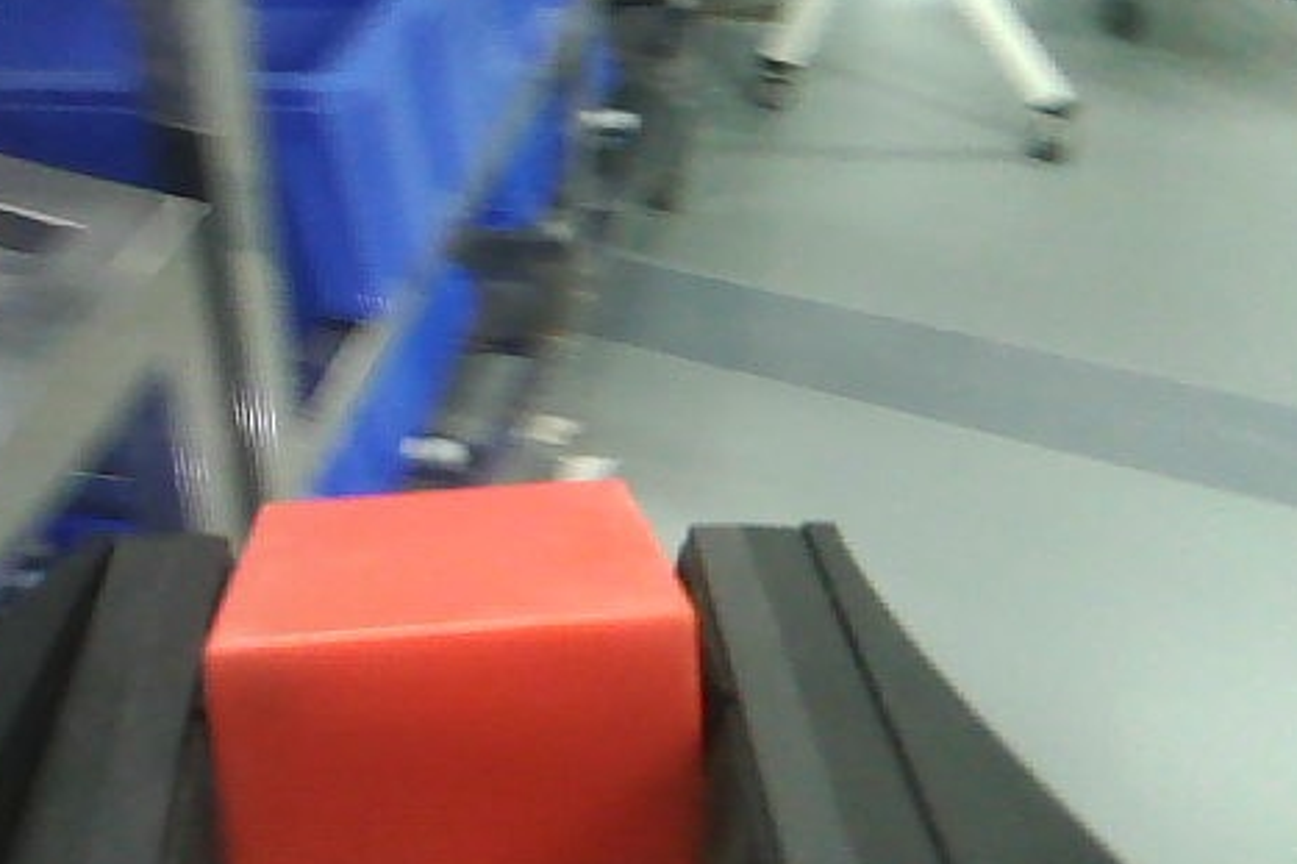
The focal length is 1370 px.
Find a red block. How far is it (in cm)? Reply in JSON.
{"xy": [437, 768], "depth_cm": 9.6}
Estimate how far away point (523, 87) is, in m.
1.083
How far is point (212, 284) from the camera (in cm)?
66.2
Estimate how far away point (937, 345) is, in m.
1.909
